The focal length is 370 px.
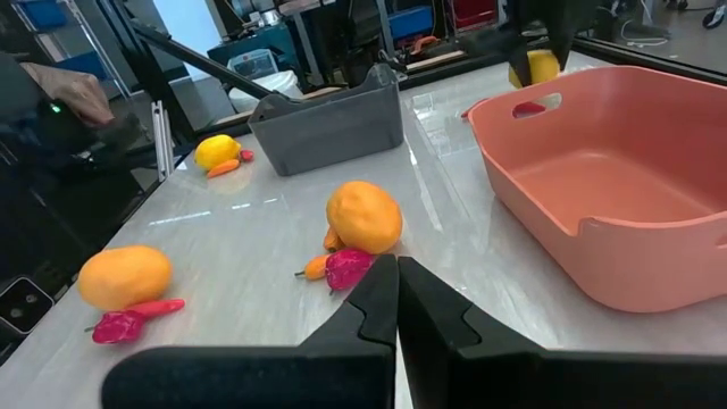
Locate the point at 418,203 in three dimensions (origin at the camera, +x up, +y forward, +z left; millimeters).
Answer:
(2, 367, -53)

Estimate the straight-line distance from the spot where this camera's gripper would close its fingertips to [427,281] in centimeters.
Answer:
2.3

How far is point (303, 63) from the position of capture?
7.908ft

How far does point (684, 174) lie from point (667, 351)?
14.9cm

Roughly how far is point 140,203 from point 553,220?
556 millimetres

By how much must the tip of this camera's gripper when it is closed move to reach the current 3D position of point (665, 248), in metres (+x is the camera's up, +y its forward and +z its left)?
(-0.001, 0.064, -0.131)

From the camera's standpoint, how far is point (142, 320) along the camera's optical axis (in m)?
0.312

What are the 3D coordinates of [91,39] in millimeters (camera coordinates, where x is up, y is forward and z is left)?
(1522, 3328, 2493)

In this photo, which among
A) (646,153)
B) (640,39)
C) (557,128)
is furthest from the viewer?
(640,39)

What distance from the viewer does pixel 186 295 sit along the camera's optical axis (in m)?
0.338

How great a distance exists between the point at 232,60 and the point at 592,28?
7.255ft

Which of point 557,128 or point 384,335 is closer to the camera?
point 384,335

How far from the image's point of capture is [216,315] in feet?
1.006

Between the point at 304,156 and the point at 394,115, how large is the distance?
12.5cm

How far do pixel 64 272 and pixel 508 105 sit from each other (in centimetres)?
49.9

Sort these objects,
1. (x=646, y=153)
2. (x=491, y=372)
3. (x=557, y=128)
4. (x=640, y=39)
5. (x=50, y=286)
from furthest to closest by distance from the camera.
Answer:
(x=640, y=39)
(x=50, y=286)
(x=557, y=128)
(x=646, y=153)
(x=491, y=372)

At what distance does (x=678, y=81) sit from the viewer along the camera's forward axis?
0.263 metres

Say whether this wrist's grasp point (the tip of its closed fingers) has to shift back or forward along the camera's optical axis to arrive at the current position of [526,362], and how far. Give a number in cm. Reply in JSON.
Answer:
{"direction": "back", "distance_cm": 7.0}

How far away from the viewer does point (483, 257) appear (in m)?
0.287

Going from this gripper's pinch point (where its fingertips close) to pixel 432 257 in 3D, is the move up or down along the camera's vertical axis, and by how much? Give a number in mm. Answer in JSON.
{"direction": "down", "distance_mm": 23}

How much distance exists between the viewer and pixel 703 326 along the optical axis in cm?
20.0

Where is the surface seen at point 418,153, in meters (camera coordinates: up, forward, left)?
(0.064, 0.455, -0.066)

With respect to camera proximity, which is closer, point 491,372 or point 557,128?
point 491,372

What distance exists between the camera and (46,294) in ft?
1.217

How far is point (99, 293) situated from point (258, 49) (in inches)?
92.58

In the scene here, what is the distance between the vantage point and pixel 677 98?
266mm

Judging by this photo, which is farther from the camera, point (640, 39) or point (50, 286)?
point (640, 39)
